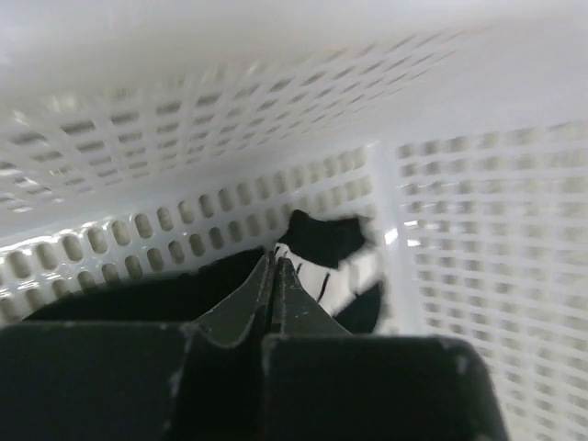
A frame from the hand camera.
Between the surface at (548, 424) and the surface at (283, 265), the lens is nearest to the surface at (283, 265).
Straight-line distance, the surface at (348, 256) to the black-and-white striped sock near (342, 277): 1.1 cm.
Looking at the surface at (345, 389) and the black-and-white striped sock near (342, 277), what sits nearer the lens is the surface at (345, 389).
